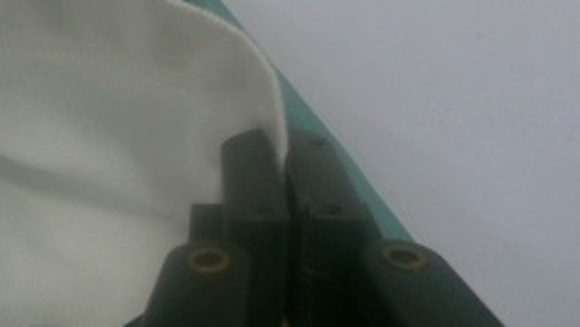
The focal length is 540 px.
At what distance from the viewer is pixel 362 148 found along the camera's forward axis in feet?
0.603

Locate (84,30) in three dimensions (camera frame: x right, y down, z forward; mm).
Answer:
(-44, -29, 109)

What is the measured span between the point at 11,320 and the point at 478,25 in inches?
7.51

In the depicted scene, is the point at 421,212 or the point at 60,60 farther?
the point at 421,212

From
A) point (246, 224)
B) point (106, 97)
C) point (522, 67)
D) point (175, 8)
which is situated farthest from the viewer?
point (522, 67)

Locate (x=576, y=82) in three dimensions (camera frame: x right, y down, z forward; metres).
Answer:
(0.102, -0.030, 0.205)

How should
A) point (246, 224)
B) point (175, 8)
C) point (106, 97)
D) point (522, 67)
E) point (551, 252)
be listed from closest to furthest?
1. point (246, 224)
2. point (175, 8)
3. point (106, 97)
4. point (551, 252)
5. point (522, 67)

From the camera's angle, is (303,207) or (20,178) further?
(20,178)

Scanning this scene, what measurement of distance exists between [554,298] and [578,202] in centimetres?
3.4

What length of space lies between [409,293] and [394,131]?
0.126 meters

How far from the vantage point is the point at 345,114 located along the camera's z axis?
0.190 metres

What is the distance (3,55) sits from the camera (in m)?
0.117

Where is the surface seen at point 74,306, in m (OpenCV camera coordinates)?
(-0.049, 0.033, 0.117)

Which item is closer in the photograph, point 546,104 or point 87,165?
point 87,165

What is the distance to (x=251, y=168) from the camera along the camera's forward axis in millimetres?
91

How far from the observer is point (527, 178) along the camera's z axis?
0.183 meters

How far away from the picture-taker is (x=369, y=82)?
0.198 m

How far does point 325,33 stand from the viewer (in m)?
0.209

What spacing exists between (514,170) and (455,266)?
41 mm

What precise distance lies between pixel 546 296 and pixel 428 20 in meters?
0.109

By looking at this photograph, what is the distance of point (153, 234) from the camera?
0.423ft

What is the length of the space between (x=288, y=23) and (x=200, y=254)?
0.155 metres

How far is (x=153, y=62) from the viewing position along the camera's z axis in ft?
0.370
